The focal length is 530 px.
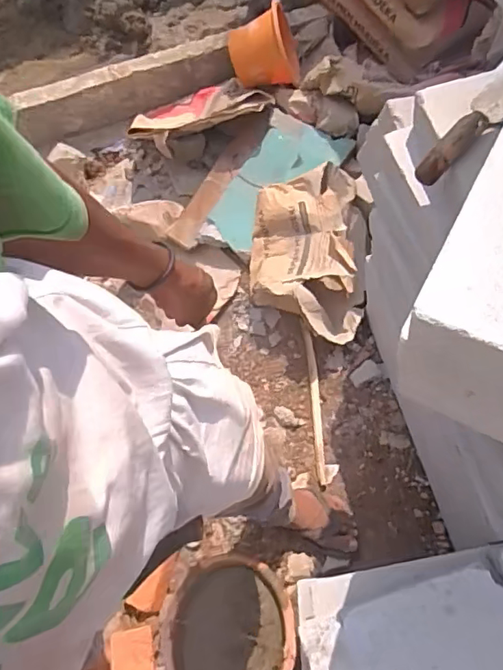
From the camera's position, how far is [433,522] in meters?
1.116

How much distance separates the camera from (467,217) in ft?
1.396

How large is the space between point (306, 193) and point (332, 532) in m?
0.802

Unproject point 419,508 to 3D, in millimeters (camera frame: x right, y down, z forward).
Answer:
(358, 362, 1133)

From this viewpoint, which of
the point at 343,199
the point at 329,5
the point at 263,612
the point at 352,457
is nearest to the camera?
the point at 263,612

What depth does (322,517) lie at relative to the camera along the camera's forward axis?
113.4 cm

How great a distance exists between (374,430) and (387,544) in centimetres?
24.0

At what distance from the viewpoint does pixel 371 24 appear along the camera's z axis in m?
1.463

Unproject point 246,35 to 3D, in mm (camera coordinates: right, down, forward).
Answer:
(-11, -868, 1483)

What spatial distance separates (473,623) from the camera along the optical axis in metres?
0.677

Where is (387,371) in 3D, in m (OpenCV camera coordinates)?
(0.327, 0.083, 1.259)

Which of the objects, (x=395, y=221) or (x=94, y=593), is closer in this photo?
(x=94, y=593)

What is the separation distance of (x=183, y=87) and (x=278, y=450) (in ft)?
3.640

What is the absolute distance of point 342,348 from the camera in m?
1.304

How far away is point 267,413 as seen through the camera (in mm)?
1271

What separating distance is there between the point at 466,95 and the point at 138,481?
73.9 centimetres

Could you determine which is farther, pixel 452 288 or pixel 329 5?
pixel 329 5

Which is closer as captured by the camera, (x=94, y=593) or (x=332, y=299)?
(x=94, y=593)

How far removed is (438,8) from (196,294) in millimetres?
1170

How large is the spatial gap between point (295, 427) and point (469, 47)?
1064 mm

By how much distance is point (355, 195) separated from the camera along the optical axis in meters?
1.304

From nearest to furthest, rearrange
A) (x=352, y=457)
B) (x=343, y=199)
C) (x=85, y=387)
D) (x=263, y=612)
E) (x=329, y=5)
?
1. (x=85, y=387)
2. (x=263, y=612)
3. (x=352, y=457)
4. (x=343, y=199)
5. (x=329, y=5)

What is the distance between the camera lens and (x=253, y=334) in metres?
1.347
